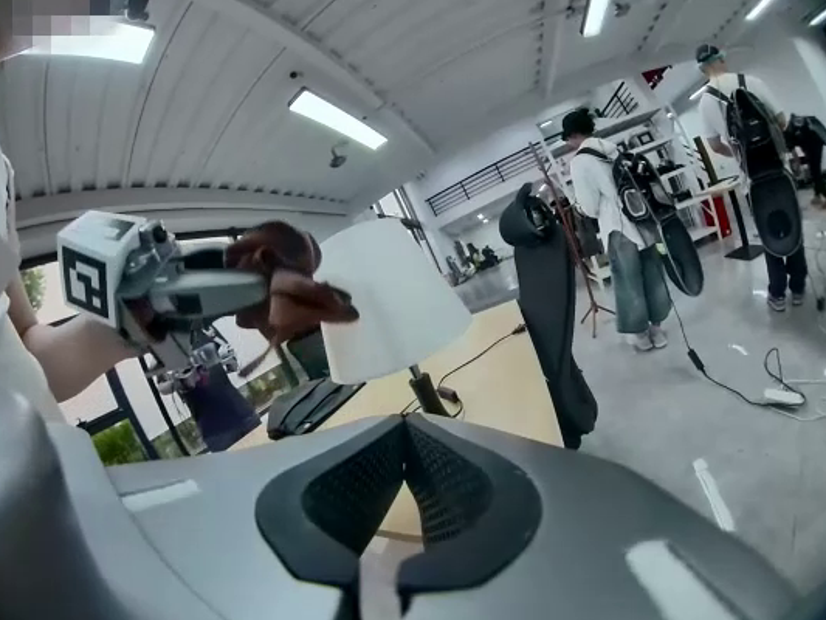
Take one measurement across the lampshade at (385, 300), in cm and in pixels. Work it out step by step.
Real span ≈ 17.0 cm
Opposite edges: (360, 224), (408, 367)
Span in pixels = √((408 − 360)² + (367 − 224)²) = 151 px
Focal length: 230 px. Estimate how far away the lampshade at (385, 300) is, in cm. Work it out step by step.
Depth = focal length × real span ÷ span in pixels = 230 × 17.0 ÷ 151 = 25.9 cm
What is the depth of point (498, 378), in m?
0.490
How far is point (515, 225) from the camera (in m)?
0.675
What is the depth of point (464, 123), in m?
2.981
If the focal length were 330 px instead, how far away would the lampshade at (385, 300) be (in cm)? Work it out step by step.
Depth = focal length × real span ÷ span in pixels = 330 × 17.0 ÷ 151 = 37.2 cm
